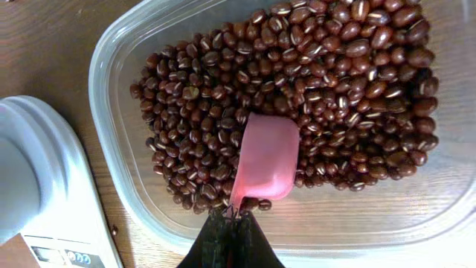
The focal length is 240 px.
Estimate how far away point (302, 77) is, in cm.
11.2
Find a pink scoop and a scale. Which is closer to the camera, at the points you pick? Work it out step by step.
Pink scoop: at (270, 144), depth ~ 11.0 cm
Scale: at (67, 237), depth ~ 26.4 cm
Compare the depths: 11.0 < 26.4
Answer: pink scoop
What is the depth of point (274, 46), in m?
0.11
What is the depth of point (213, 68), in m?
0.12
